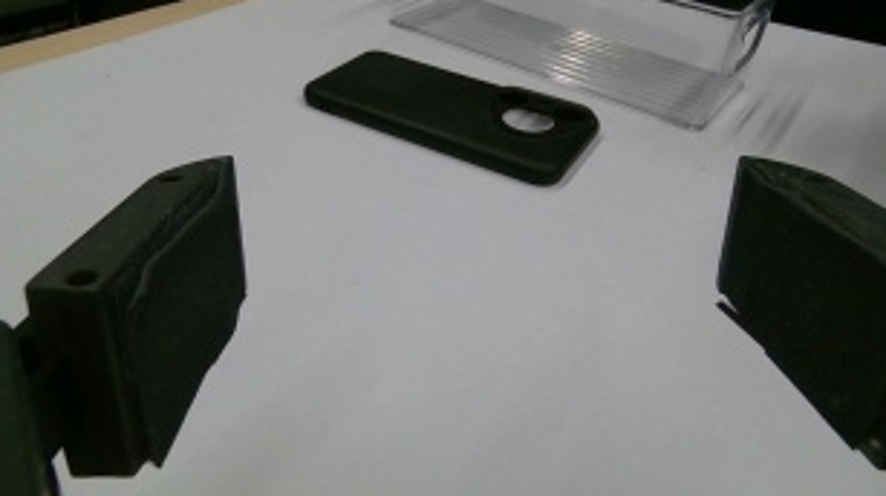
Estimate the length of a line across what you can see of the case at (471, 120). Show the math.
True span ≈ 16.4 cm
Edges: (316, 78), (581, 150)
Span in pixels = √((581 - 316)² + (150 - 78)²) = 275 px
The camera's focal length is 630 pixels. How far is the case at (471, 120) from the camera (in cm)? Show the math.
Depth = focal length × true span / span in pixels = 630 × 16.4 / 275 = 37.6 cm
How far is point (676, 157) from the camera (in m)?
0.351
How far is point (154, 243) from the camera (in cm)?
7.6
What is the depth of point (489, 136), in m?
0.335
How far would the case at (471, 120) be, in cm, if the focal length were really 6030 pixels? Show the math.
Depth = focal length × true span / span in pixels = 6030 × 16.4 / 275 = 359.6 cm
